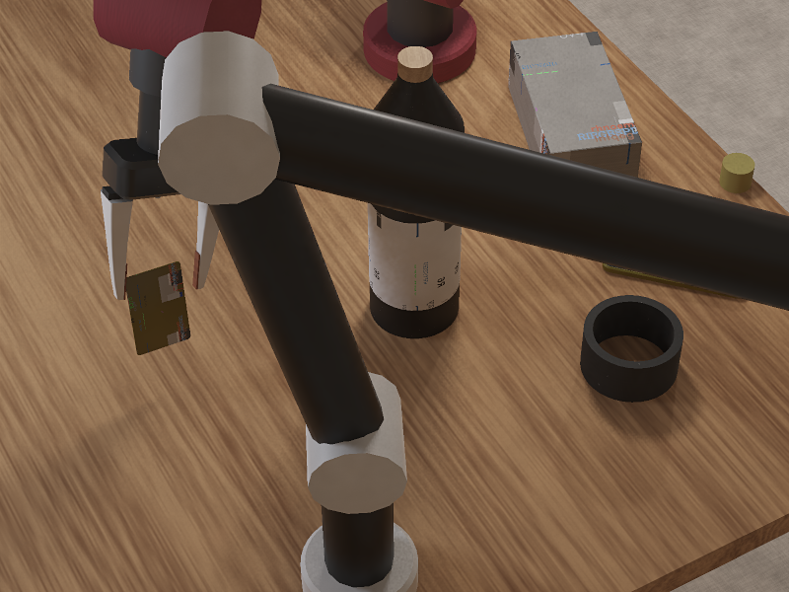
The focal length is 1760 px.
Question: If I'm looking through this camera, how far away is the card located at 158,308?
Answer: Somewhere near 5.3ft.

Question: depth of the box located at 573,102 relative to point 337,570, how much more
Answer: That's about 1.3ft.

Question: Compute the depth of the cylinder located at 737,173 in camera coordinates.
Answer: It's 6.0ft away.

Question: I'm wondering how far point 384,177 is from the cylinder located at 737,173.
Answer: Around 2.7ft.

